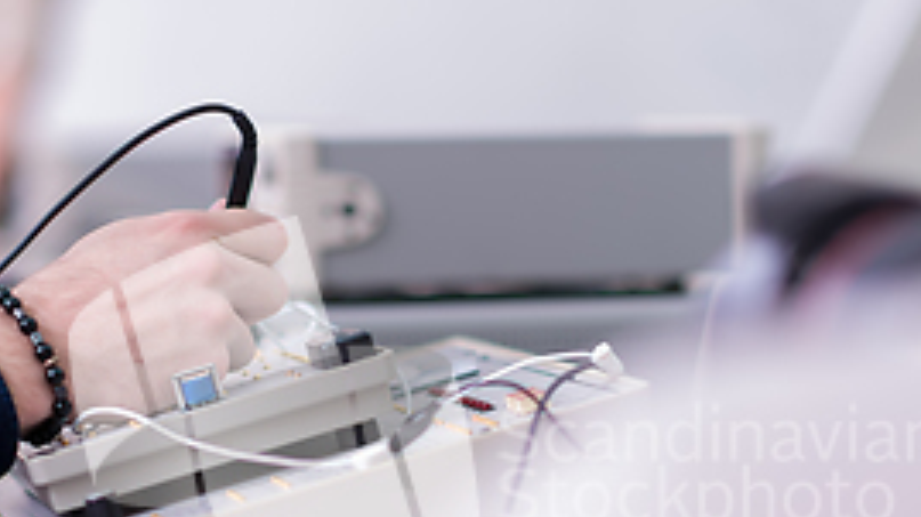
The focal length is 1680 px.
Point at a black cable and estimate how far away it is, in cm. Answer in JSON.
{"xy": [131, 145], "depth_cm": 79.6}
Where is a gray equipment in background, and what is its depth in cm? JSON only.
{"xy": [474, 220], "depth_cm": 98.0}
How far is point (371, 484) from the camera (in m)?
0.66
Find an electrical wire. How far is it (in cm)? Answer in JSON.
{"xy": [217, 450], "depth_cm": 67.1}
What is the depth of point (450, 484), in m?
0.67
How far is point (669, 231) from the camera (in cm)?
98.4
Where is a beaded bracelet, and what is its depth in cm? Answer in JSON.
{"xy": [46, 361], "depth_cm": 68.6}
